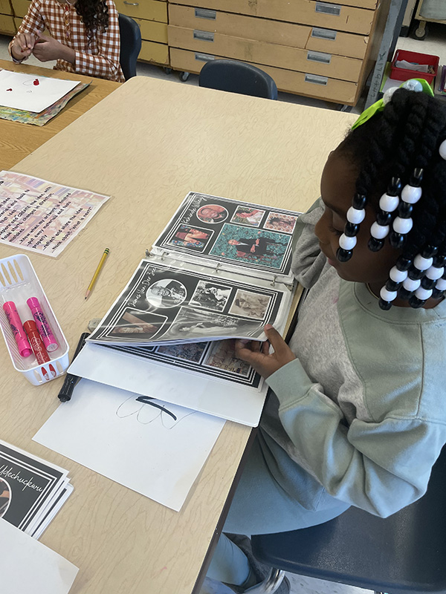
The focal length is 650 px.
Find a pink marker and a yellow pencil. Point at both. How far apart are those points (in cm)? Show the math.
Pink marker: at (42, 324), depth ≈ 104.5 cm
Yellow pencil: at (97, 272), depth ≈ 118.3 cm
Offset across the image ≈ 10.8 cm
Depth offset = 118.3 − 104.5 = 13.8 cm
Total distance = √(offset across the image² + depth offset²) = √(10.8² + 13.8²) = 17.5 cm
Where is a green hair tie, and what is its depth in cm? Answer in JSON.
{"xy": [381, 101], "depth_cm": 88.8}
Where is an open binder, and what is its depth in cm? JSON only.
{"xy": [199, 308], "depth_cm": 110.6}
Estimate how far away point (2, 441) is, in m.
0.937
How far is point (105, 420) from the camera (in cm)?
96.4
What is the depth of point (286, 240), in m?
1.268
